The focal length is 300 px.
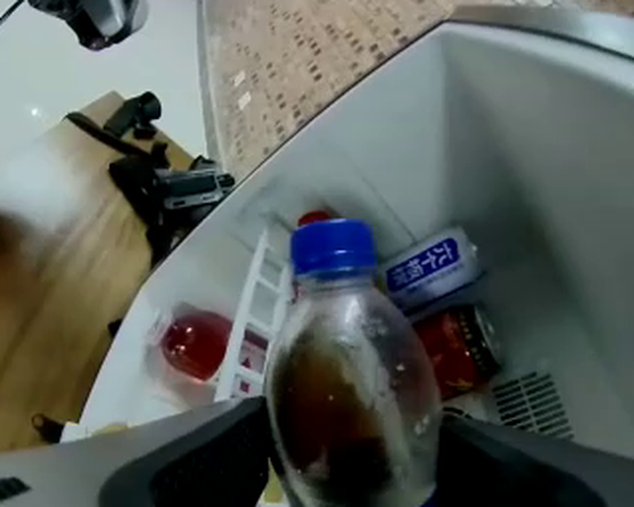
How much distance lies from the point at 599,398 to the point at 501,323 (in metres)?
0.094

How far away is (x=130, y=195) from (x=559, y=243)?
1.831ft

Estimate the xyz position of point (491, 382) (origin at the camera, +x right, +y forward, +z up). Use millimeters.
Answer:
(132, 195, -101)

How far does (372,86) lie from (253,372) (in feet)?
0.657

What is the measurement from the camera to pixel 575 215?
0.122m

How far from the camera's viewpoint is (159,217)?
475mm

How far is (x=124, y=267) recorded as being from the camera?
1.365ft

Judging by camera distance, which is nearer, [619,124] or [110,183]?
[619,124]

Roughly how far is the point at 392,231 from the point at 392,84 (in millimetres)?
120

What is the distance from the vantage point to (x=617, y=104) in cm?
5.7

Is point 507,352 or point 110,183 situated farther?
point 110,183

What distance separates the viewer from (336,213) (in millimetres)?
251

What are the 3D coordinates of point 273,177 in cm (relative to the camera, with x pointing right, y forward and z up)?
(-3.6, 24.2, 6.1)

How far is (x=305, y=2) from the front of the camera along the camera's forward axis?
1478mm

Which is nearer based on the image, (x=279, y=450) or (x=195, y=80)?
(x=279, y=450)

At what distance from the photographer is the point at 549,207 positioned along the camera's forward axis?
152 millimetres

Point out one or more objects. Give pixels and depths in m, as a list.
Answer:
- cola bottle (358,456): 0.071 m

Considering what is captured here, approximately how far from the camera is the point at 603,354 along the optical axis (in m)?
0.144
